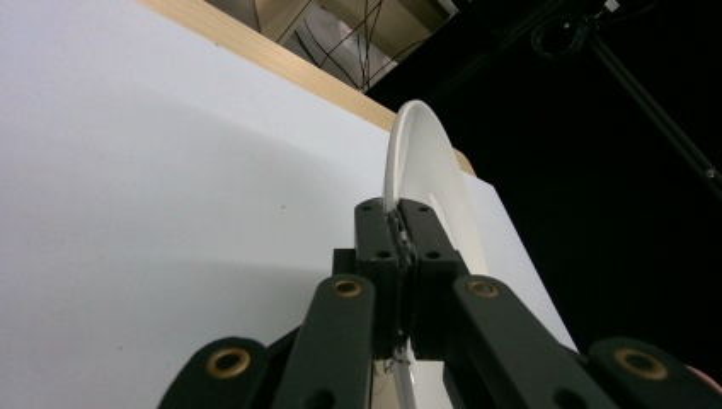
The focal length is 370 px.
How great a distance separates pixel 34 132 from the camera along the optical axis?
184 mm

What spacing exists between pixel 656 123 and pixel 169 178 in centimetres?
125.3

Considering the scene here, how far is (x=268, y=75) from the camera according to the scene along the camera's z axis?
14.43 inches

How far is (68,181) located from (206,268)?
0.266 feet

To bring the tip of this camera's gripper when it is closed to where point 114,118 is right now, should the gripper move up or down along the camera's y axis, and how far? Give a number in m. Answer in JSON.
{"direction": "up", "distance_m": 0.058}

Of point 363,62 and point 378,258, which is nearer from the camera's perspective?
point 378,258

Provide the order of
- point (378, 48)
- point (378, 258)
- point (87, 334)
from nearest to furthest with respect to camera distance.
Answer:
point (378, 258) → point (87, 334) → point (378, 48)

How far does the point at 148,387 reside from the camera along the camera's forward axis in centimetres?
16.3

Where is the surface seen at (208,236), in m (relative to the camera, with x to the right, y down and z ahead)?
(-0.092, 0.020, 0.225)

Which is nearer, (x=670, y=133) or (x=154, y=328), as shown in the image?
(x=154, y=328)

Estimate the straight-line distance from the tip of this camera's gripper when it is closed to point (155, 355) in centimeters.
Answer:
13.8

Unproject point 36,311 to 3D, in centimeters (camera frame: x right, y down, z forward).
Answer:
(-13.2, 4.4, 15.0)

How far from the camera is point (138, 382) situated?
0.16m

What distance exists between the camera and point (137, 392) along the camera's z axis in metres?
0.16

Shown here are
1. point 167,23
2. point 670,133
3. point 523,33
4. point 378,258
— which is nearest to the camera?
point 378,258

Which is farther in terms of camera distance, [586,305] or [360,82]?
[360,82]

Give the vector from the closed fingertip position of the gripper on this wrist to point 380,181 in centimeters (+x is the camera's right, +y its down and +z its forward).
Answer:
(1.4, -3.3, 31.5)

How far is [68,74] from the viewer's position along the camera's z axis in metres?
0.21

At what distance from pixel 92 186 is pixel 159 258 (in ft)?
0.16

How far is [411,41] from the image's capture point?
1569 millimetres

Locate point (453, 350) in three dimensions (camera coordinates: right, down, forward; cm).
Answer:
(1.9, 3.0, 7.4)

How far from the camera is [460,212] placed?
0.25 metres

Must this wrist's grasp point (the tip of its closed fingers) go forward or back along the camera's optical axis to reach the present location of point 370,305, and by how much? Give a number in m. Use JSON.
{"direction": "back", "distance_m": 0.046}

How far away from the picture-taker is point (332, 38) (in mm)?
1834

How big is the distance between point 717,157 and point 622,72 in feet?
1.08

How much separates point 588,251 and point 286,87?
43.45 inches

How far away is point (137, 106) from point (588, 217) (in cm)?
122.6
